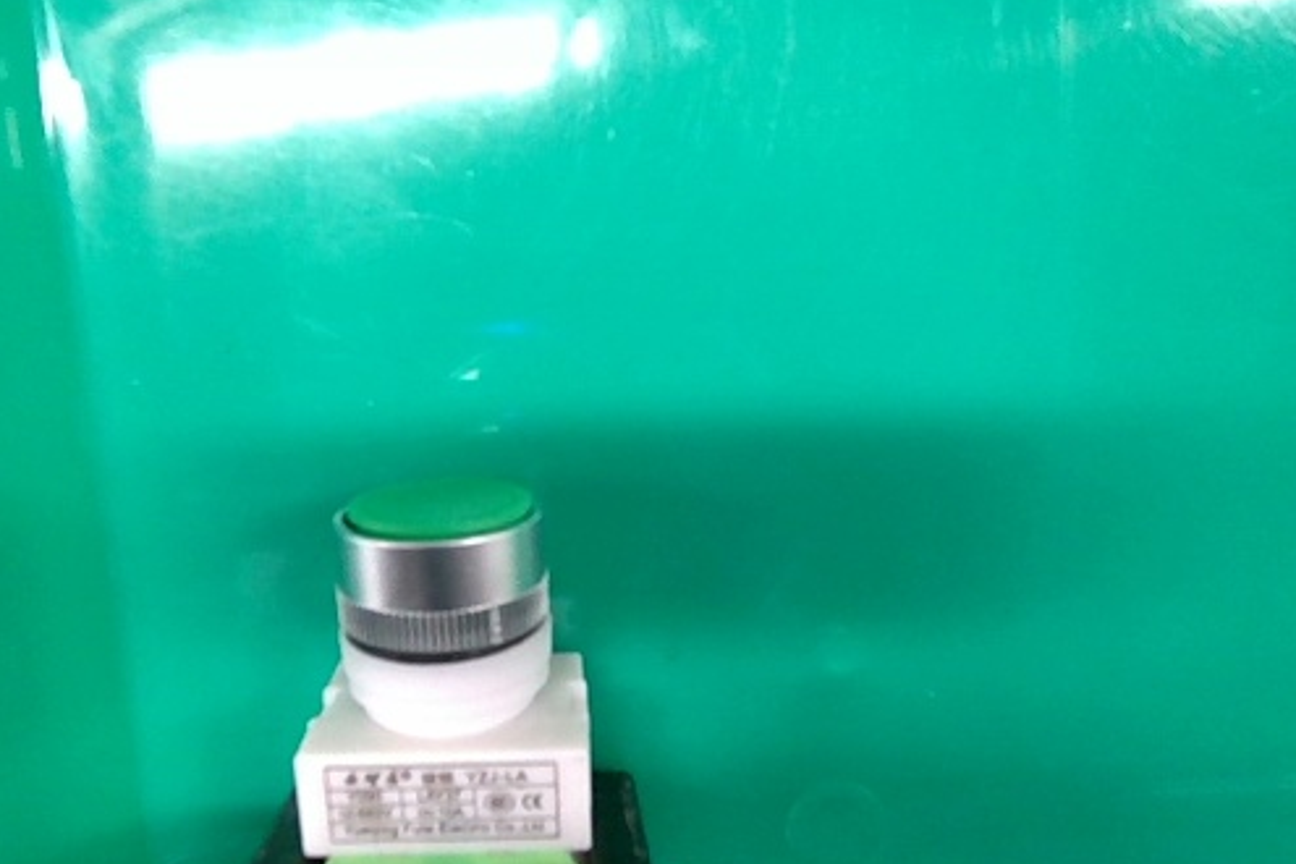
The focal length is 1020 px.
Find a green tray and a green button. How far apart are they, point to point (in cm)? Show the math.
Green tray: at (870, 223), depth ≈ 13.9 cm
Green button: at (446, 506), depth ≈ 13.3 cm
Difference across the image ≈ 7.0 cm
Depth difference = 13.9 − 13.3 = 0.6 cm
Total distance = √(difference across the image² + depth difference²) = √(7.0² + 0.6²) = 7.0 cm
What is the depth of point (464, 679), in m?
0.126
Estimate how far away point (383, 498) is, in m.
0.138
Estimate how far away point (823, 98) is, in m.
0.136
